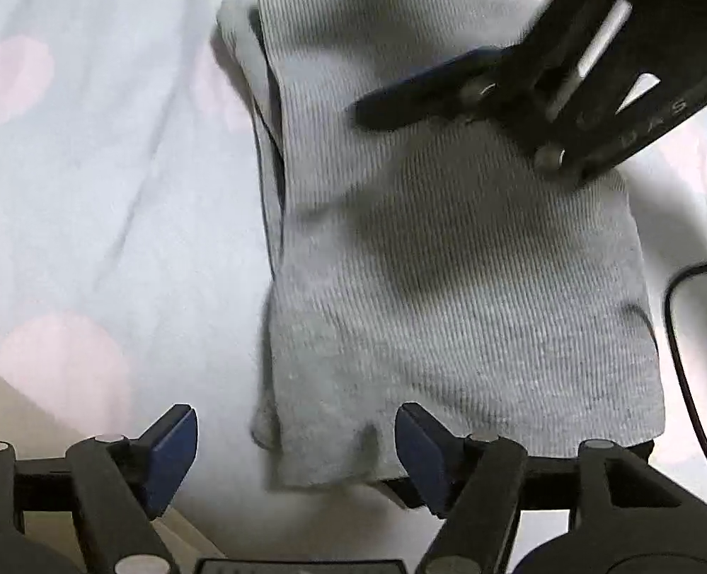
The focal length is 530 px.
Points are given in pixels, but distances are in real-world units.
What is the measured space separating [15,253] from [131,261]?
0.056 meters

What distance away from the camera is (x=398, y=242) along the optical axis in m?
0.208

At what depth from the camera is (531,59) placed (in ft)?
0.419

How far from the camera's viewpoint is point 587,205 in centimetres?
20.1

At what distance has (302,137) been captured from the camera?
22.4 centimetres

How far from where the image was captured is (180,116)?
0.238 m

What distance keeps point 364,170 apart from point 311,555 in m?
0.158

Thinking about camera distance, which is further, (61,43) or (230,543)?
(61,43)

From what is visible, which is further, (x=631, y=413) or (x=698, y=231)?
(x=698, y=231)

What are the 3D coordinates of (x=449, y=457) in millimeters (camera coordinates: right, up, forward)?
(20, -35, 104)

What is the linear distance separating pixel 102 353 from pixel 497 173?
0.176 meters

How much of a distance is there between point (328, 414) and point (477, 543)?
13.1cm

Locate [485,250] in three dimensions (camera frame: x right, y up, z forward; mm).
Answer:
(52, 14, 202)

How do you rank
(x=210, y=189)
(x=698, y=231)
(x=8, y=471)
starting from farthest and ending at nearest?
1. (x=698, y=231)
2. (x=210, y=189)
3. (x=8, y=471)

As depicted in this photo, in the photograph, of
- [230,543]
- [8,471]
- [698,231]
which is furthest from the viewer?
[698,231]

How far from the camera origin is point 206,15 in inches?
10.40

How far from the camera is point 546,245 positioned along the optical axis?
7.84 inches

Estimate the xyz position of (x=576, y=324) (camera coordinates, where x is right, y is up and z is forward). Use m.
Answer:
(0.087, -0.014, 0.193)

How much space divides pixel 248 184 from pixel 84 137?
86mm

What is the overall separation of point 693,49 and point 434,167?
0.121m

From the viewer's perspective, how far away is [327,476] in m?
0.190

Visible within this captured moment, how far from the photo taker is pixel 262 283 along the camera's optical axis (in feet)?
0.718
